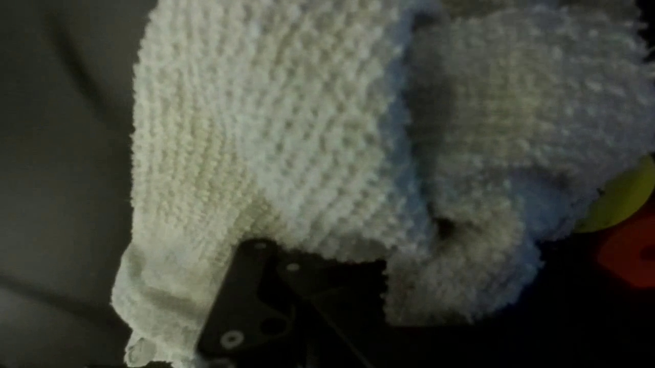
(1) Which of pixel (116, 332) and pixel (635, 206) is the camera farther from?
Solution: pixel (116, 332)
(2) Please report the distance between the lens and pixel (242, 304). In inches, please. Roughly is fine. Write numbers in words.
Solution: four inches
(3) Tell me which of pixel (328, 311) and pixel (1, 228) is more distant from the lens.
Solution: pixel (1, 228)
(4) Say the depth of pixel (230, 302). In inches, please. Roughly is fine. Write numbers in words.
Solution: four inches
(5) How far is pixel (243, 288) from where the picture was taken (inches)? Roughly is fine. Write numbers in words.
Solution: four inches
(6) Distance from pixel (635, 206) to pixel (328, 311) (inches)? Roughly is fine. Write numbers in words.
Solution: four inches
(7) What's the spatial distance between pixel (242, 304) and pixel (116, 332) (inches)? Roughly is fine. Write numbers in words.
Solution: seven inches
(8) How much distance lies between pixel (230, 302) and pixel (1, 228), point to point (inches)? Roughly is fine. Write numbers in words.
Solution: six inches
